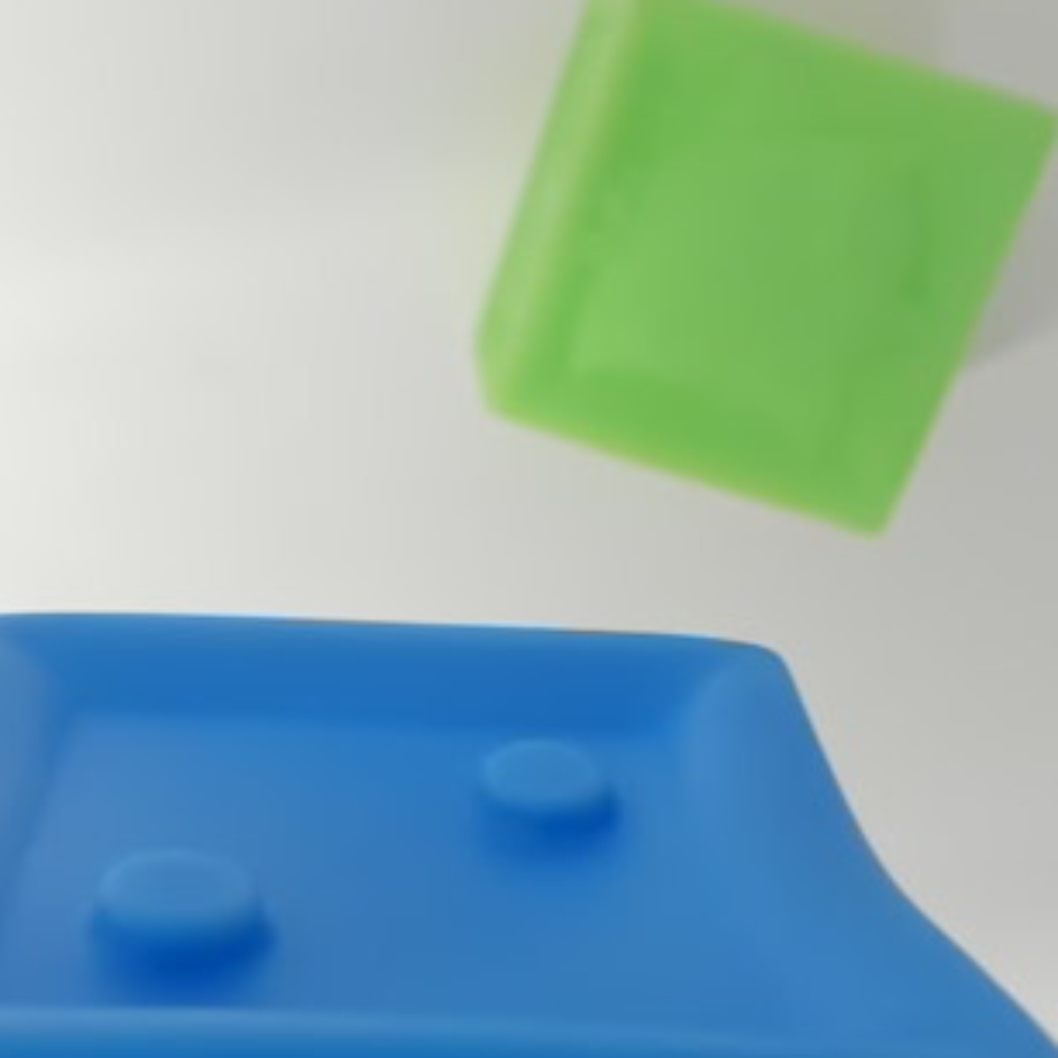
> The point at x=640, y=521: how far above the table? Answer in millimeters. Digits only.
0
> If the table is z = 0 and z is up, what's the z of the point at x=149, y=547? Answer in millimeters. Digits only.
0
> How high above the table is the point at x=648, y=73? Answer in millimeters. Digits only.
51
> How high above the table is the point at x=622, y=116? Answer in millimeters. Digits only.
52
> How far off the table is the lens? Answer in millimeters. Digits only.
267
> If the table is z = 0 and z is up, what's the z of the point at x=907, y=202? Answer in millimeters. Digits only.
52
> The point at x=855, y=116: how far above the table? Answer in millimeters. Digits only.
51
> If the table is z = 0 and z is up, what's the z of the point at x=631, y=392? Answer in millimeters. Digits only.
53
